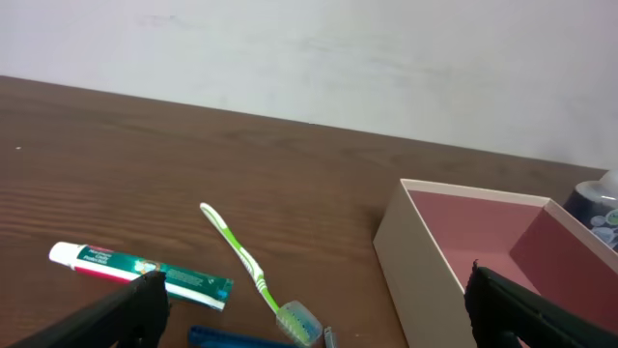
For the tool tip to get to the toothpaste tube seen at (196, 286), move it 95 mm left, 125 mm down and 121 mm forward.
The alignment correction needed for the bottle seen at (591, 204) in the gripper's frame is 338 mm right and 124 mm down.
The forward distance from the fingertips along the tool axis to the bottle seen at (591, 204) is 250 mm.
